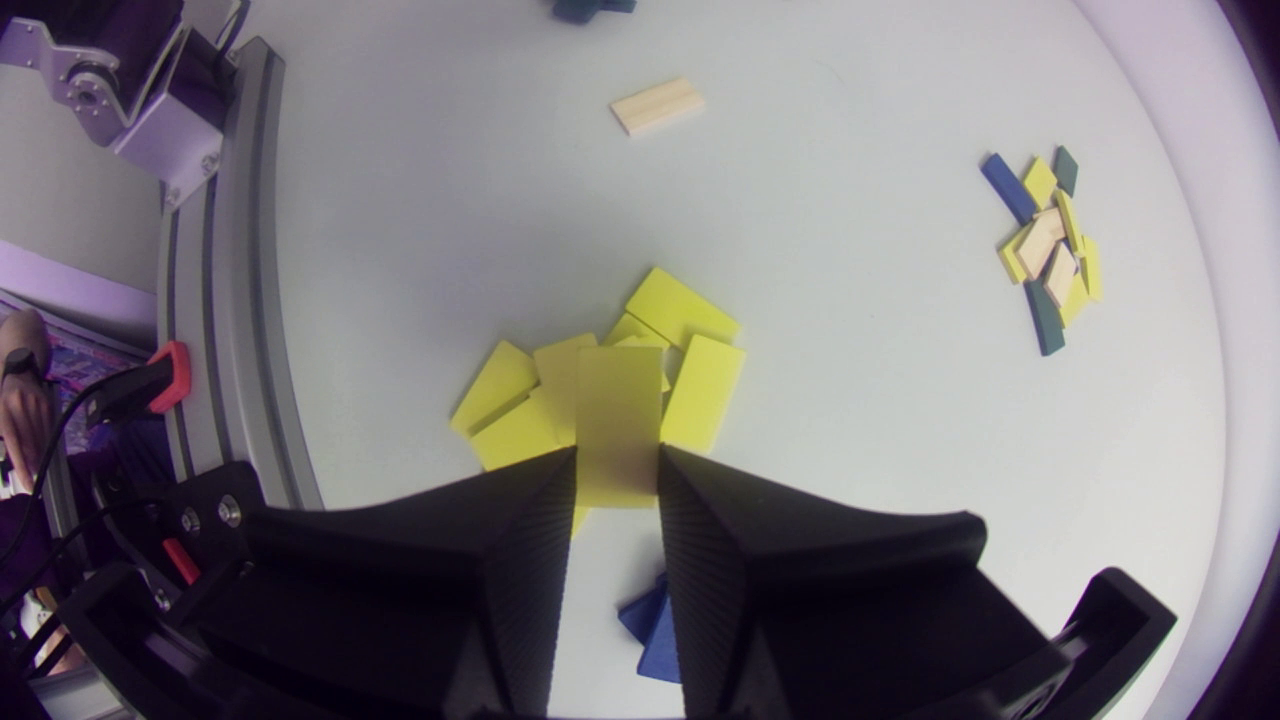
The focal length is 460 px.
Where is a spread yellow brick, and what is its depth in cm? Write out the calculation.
Location: (700, 390)
Edges: (674, 386), (728, 404)
Span in the image = √((728 - 674)² + (404 - 386)²) = 57 px
Physical span ≈ 2.2 cm
Depth = focal length × physical span / span in the image = 460 × 2.2 / 57 = 17.8 cm
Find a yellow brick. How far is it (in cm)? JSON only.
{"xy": [618, 421], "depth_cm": 13.3}
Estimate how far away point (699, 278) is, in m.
0.182
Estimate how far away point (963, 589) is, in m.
0.043
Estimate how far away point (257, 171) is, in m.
0.182
